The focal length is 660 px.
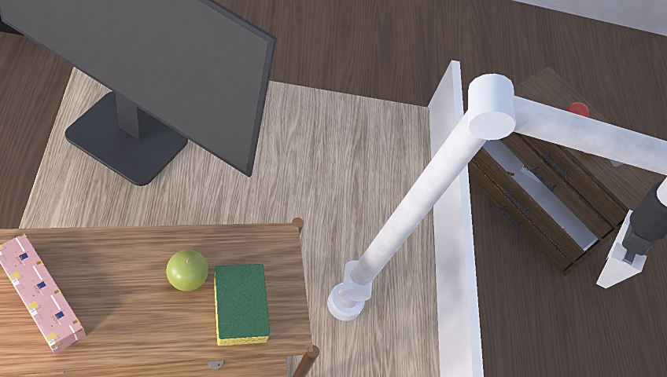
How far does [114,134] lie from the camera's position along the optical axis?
4.731 feet

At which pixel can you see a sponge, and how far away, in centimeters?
(241,305), 98.8 centimeters

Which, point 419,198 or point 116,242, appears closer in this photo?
point 419,198

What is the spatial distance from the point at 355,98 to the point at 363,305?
55.8 cm

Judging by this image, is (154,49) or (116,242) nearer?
(116,242)

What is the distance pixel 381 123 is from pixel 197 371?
73.7cm

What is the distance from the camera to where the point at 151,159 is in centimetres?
142.9

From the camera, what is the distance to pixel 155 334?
3.205ft

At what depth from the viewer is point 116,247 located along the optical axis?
1035mm

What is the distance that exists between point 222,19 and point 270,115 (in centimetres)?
57.2

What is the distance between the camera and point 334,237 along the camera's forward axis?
1.431 metres

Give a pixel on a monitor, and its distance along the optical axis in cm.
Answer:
(158, 75), 120.6 cm

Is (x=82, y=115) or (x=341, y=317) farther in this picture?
(x=82, y=115)

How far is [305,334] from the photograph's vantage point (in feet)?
3.354

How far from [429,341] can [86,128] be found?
856 mm

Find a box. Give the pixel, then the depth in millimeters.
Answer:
(40, 294), 935 millimeters

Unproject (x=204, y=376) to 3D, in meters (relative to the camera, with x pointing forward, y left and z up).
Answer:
(1.209, 0.234, -0.343)

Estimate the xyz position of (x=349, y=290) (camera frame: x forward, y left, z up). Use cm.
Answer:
(122.1, -3.0, -18.7)

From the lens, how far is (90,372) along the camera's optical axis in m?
1.173

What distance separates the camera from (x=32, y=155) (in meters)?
2.421
